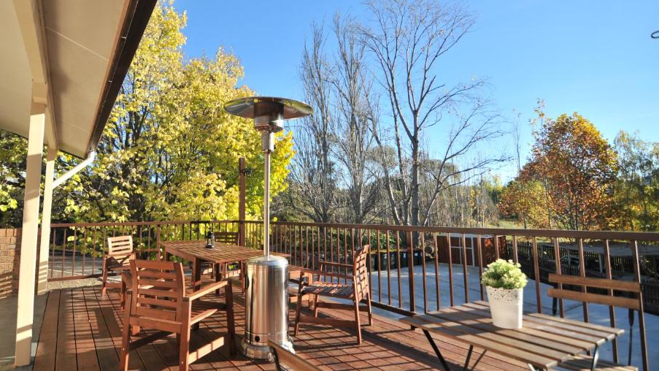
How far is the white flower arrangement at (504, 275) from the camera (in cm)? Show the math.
Opposite edges: (482, 273), (527, 278)
Physical size ≈ 23.0 cm
Size in the image = √((527 − 482)² + (278 − 273)²) = 45 px
Focal length ≈ 380 px
Depth = focal length × physical size ÷ size in the image = 380 × 23.0 ÷ 45 = 194.2 cm
